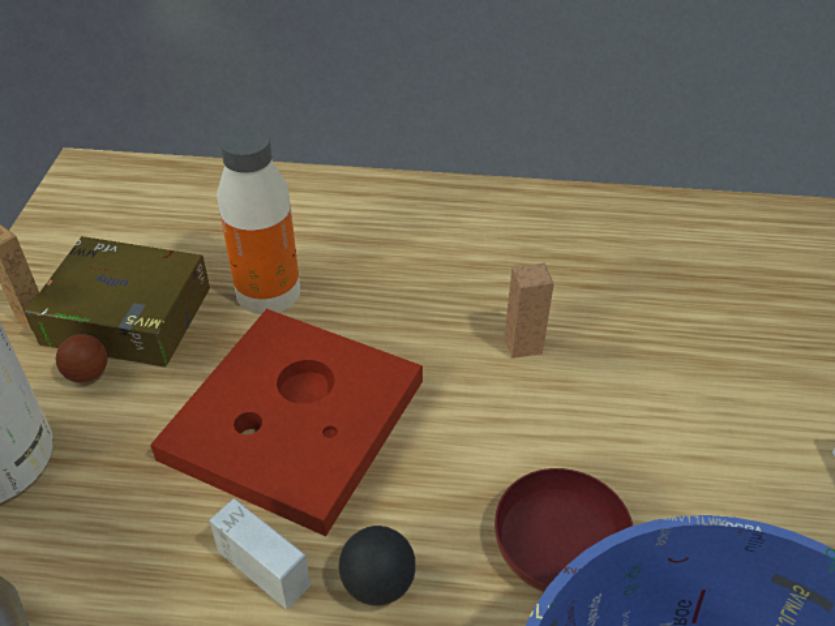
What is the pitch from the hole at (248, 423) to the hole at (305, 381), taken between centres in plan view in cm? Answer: approximately 4.5 cm
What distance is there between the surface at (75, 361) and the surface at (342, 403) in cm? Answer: approximately 16.8 cm
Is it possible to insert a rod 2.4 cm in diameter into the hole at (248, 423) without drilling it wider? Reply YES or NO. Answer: NO
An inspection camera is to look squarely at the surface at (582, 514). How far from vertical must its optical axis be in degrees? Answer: approximately 0°
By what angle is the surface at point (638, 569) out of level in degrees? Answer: approximately 86°
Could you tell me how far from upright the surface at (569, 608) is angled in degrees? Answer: approximately 4°
